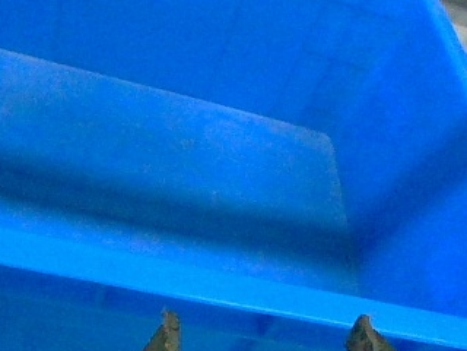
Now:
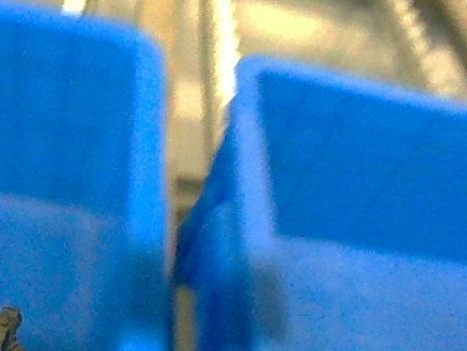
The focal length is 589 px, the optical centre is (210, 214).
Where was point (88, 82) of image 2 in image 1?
[374, 21]
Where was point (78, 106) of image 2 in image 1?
[359, 40]
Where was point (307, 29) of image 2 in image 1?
hidden
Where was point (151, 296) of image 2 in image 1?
out of view
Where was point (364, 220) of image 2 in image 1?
out of view
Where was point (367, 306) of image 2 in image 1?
out of view
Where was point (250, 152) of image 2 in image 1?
out of view
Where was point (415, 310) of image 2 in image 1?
out of view
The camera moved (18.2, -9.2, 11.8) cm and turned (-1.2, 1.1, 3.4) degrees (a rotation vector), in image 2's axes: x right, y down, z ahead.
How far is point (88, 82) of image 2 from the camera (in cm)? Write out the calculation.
Match in image 1: (374, 21)
Lens distortion: small
With the camera's turn undone = (374, 21) rotated by (1.2, -1.1, -3.4) degrees = (351, -1)
Disparity in x = 351 - 88 = 263 px
Pixels from centre = 351 - 210 = 141 px
Depth = (focal length * move right - pixels from centre * move ahead) / disparity = (589 * 18.2 - 141 * 11.8) / 263 = (10719.8 - 1663.8) / 263 = 9056 / 263 = 34.4 cm
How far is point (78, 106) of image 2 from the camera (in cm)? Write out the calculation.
Match in image 1: (359, 40)
Lens distortion: small
With the camera's turn undone = (359, 40) rotated by (1.2, -1.1, -3.4) degrees = (337, 19)
Disparity in x = 337 - 78 = 259 px
Pixels from centre = 337 - 210 = 127 px
Depth = (focal length * move right - pixels from centre * move ahead) / disparity = (589 * 18.2 - 127 * 11.8) / 259 = (10719.8 - 1498.6) / 259 = 9221.2 / 259 = 35.6 cm
